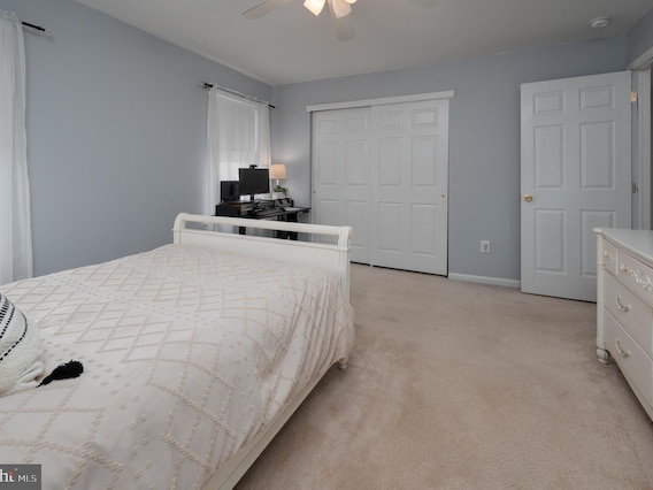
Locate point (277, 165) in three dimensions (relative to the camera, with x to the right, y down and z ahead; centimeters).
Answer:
(-69, -113, 504)

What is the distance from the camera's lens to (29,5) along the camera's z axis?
2.52m

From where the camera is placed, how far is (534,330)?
8.71ft

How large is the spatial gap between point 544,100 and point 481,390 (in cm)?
295

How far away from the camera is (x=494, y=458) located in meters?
1.40

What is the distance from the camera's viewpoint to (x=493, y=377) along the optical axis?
2.00 metres

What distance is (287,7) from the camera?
287 centimetres

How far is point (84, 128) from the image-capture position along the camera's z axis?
2901 mm

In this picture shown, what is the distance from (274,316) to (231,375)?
0.32 m

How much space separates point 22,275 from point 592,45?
527 cm

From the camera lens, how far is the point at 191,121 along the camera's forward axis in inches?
151

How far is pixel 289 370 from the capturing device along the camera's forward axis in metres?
1.37

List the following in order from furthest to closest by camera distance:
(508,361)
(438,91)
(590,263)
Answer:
(438,91) → (590,263) → (508,361)

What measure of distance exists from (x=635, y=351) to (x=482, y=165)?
2.74 m

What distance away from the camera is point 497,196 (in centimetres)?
392

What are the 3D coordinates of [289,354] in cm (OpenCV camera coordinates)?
(-15, 43, 141)

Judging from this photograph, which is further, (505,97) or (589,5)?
(505,97)

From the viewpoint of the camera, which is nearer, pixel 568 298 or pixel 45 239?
pixel 45 239

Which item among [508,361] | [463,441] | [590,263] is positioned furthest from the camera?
[590,263]

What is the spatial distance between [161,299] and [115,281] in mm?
405

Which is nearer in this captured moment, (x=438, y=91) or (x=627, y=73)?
(x=627, y=73)

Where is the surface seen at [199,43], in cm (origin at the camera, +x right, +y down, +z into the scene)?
(-127, -203, 360)

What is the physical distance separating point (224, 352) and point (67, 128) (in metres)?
2.70
